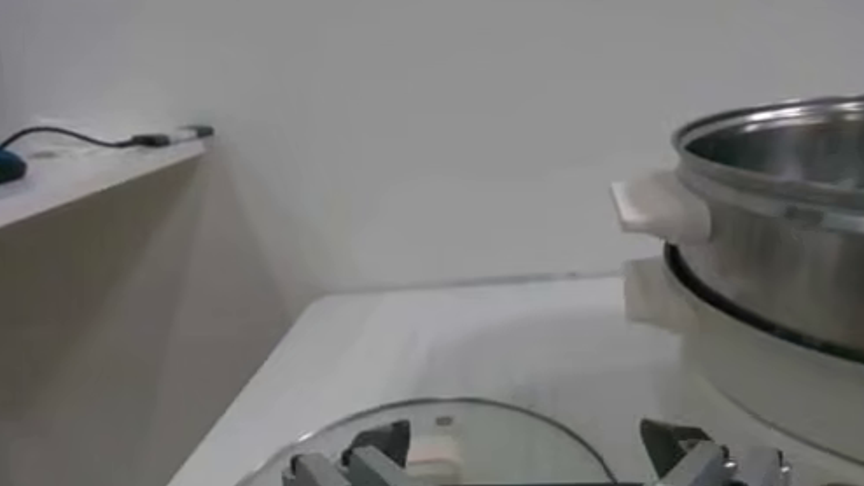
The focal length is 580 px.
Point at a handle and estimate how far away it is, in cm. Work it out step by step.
Position in the image: (660, 210)
Edges: (616, 207), (707, 207)
Apparent span = 707 − 616 = 91 px
Physical span ≈ 4.9 cm
Depth = focal length × physical span / apparent span = 580 × 4.9 / 91 = 31.2 cm
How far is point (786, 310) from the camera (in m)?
0.26
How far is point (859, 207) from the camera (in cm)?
21.7
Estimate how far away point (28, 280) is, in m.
0.74
